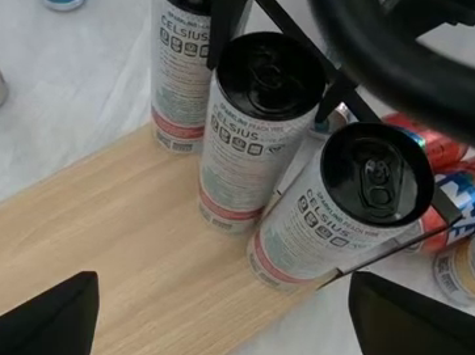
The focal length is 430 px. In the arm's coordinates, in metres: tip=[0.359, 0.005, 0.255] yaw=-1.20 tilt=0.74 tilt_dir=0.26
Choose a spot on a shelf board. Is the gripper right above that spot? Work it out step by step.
Shelf board: at (165, 240)
Going straight down, the gripper lands at: (169, 352)
Error right in the image ≈ -0.004 m
Error up in the image ≈ 0.084 m
Image right, in the arm's axes = (cos(yaw), sin(yaw)) = (cos(-1.20), sin(-1.20)) = (0.362, -0.932)
Image up, in the arm's axes = (-sin(yaw), cos(yaw)) = (0.932, 0.362)
Move = error right × image right + error up × image up = -0.004 × (0.362, -0.932) + 0.084 × (0.932, 0.362) = (0.077, 0.034) m
Goal = tip + move = (0.359, 0.005) + (0.077, 0.034) = (0.436, 0.039) m
Distance to move = √(0.077² + 0.034²) = 0.084 m
Lined up (within 0.02 m)? 0.084 ≥ 0.02, so no
